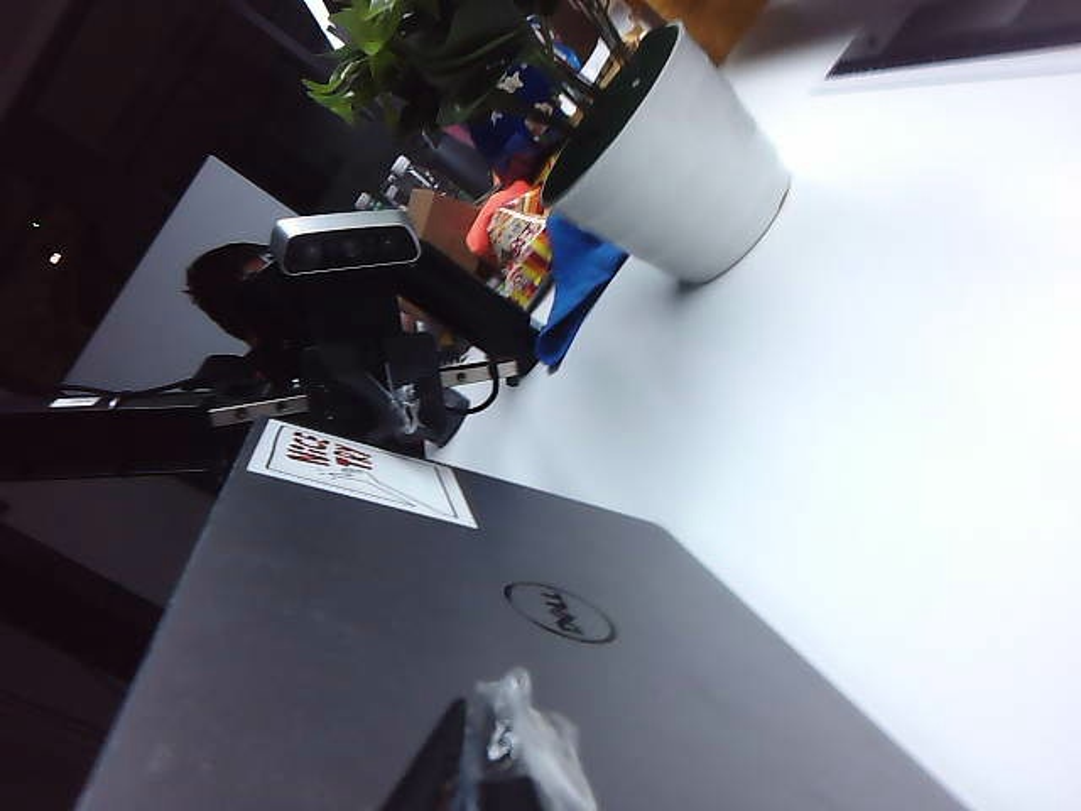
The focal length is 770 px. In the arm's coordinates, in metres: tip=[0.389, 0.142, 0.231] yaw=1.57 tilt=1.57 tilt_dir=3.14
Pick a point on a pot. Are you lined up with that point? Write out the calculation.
Pot: pixel (676, 152)
Spot straight below the gripper: below the image
Gap right in the image ≈ 0.028 m
Gap up in the image ≈ 0.410 m
Image right, in the arm's axes = (cos(yaw), sin(yaw)) = (cos(1.57), sin(1.57)) = (0.001, 1.000)
Image up, in the arm's axes = (-sin(yaw), cos(yaw)) = (-1.000, 0.001)
Move = gap right · image right + gap up · image up = 0.028 · (0.001, 1.000) + 0.410 · (-1.000, 0.001) = (-0.410, 0.028) m
New position = tip + move = (0.389, 0.142) + (-0.410, 0.028) = (-0.021, 0.170) m
Distance to move = √((-0.410)² + 0.028²) = 0.411 m
Lined up (within 0.02 m)? 0.411 ≥ 0.02, so no
